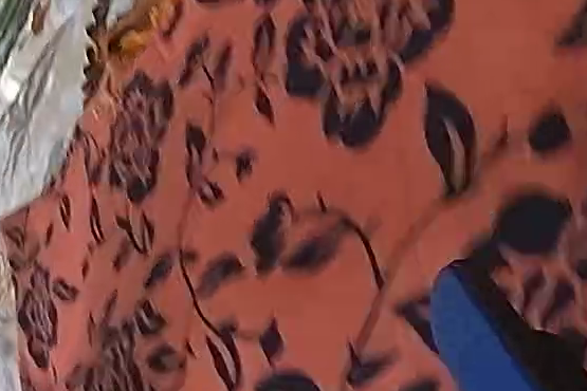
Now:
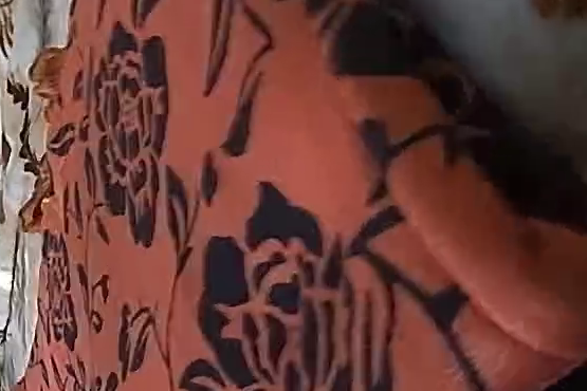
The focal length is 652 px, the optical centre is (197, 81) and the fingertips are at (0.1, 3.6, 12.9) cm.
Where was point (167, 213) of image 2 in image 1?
[425, 132]
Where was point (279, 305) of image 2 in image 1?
[581, 271]
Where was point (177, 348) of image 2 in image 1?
[407, 272]
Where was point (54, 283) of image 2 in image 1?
[131, 129]
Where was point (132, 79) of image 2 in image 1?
out of view
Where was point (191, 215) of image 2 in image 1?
[484, 151]
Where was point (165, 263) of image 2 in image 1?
[412, 182]
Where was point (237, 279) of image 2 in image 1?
[549, 236]
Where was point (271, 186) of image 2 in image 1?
out of view
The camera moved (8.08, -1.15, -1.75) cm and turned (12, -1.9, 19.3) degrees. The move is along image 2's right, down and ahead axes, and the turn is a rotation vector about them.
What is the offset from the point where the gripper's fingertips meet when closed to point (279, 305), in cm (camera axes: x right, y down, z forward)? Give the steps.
Same point in image 1: (581, 271)
Lens distortion: too large to triangulate
Depth by eye ≈ 11.5 cm
Right of the camera ≈ 1.5 cm
Down from the camera ≈ 4.2 cm
Offset = (right, down, depth) - fingertips = (1.5, 4.2, 11.5) - (0.1, 3.6, 12.9) = (1.4, 0.6, -1.4) cm
Would closing now pinch that exact spot? yes
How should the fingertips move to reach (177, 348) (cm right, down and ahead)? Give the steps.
Same point in image 1: (407, 272)
Lens distortion: large, but it mostly cancels out here
Without the rotation = (407, 272) rotated by (-12, 1.9, -19.3) degrees = (528, 338)
Shift in x = 528 - 177 = 351 px
Pixels from centre = 528 - 197 = 331 px
Depth = (focal length · move right - pixels from centre · move ahead) / shift = (652 · 8.08 - 331 · (-1.75)) / 351 = (5268.16 - (-579.25)) / 351 = 5847.41 / 351 = 16.7 cm
Right of the camera ≈ -0.5 cm
Down from the camera ≈ 7.3 cm
Offset = (right, down, depth) - fingertips = (-0.5, 7.3, 16.7) - (0.1, 3.6, 12.9) = (-0.6, 3.7, 3.8) cm
Would closing now pinch that exact spot? no
